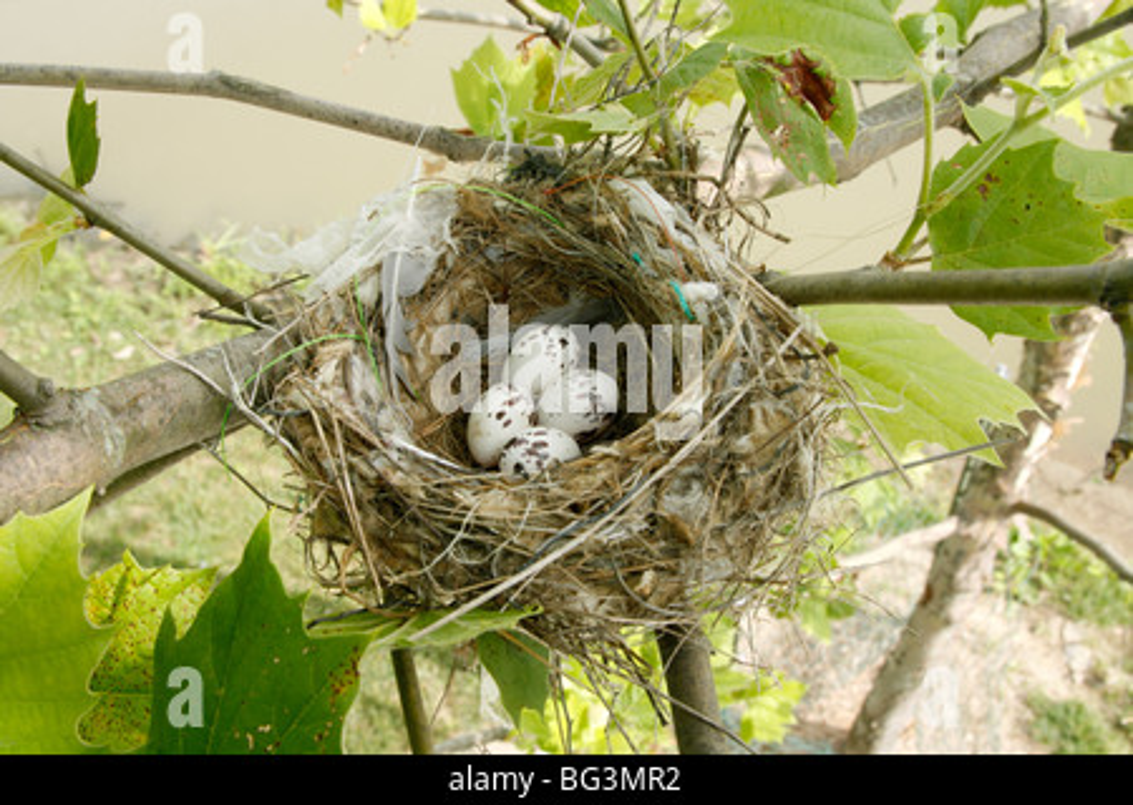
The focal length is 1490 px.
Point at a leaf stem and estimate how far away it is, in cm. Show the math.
Location: (925, 169)
Opposite edges: (905, 260), (930, 76)
Apparent size = sqrt((930 - 905)^2 + (260 - 76)^2) = 186 px
True size: about 4.0 cm
Depth = focal length * true size / apparent size = 1490 * 4.0 / 186 = 32.0 cm
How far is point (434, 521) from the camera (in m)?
0.373
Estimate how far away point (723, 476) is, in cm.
36.3
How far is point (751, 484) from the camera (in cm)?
36.6
